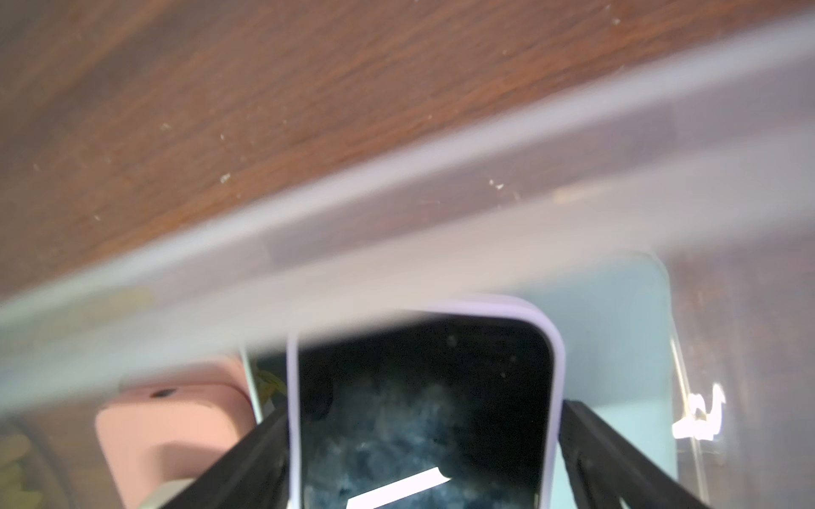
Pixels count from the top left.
(1) Left or right of the gripper: the salmon-pink soft case at (165, 430)?
Solution: From the hand's current position, the salmon-pink soft case at (165, 430) is to the left.
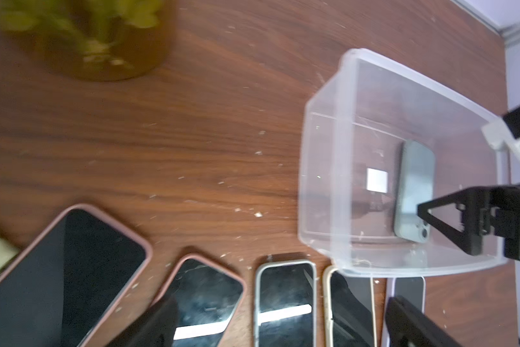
(2) Left or right of the gripper: the dusty-pink case at (87, 207)?
Solution: From the hand's current position, the dusty-pink case at (87, 207) is to the left.
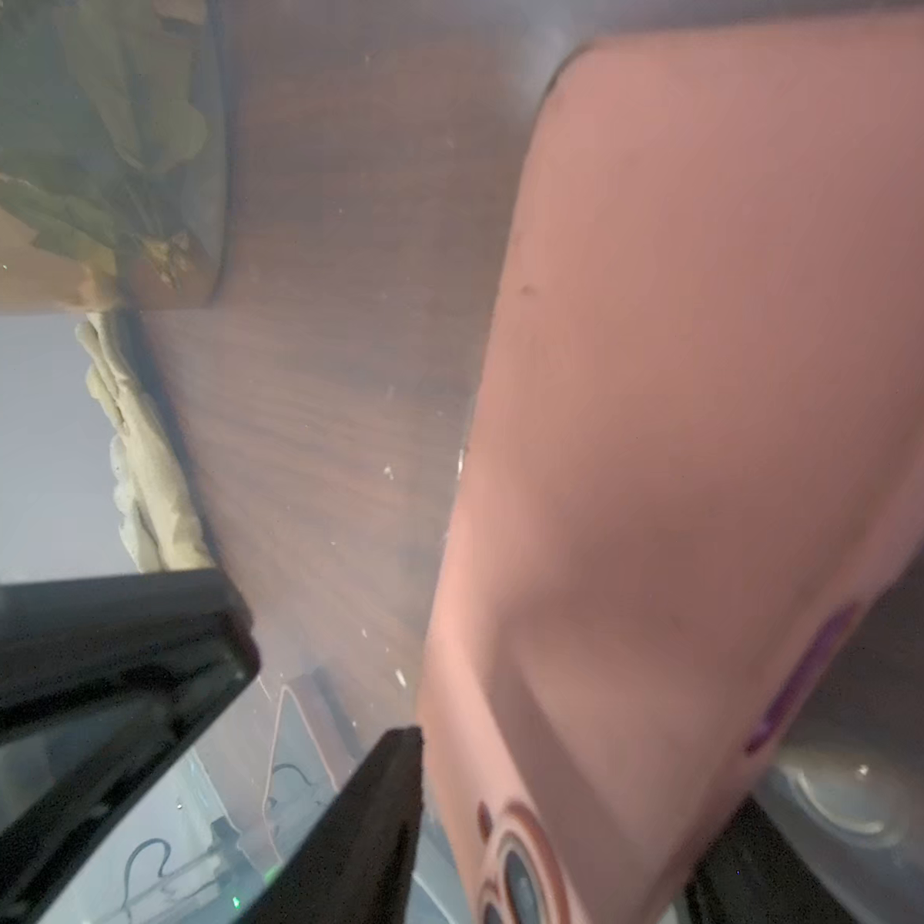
(3) Left or right of the gripper: the salmon-pink soft case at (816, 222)?
Solution: From the hand's current position, the salmon-pink soft case is to the right.
